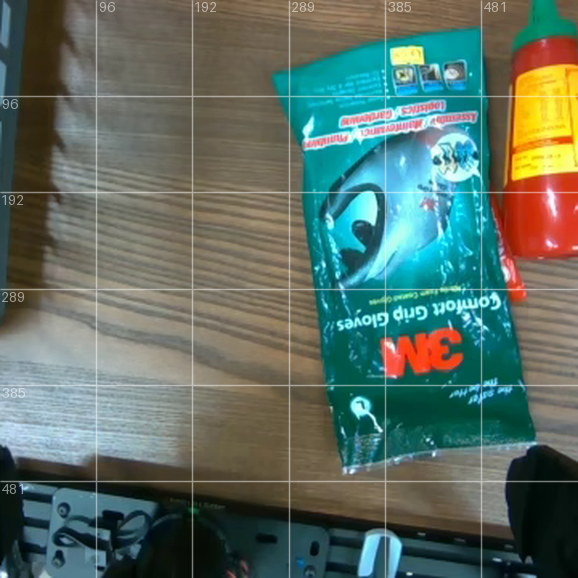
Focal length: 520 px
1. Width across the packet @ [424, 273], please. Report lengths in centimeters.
12.7
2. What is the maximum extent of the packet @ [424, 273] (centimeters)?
28.6
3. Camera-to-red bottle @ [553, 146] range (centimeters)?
32.3
